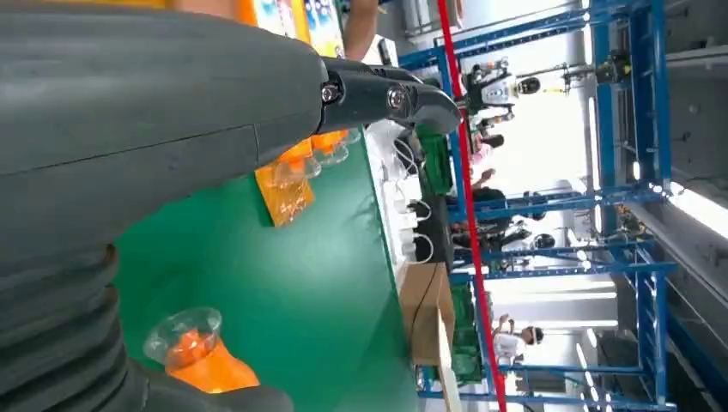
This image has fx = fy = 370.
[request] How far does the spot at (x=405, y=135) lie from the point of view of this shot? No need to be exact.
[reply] about 116cm
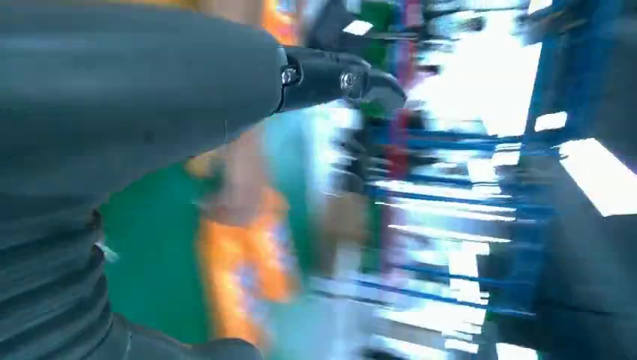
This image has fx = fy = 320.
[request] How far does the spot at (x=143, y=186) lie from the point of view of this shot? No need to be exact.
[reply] about 36cm
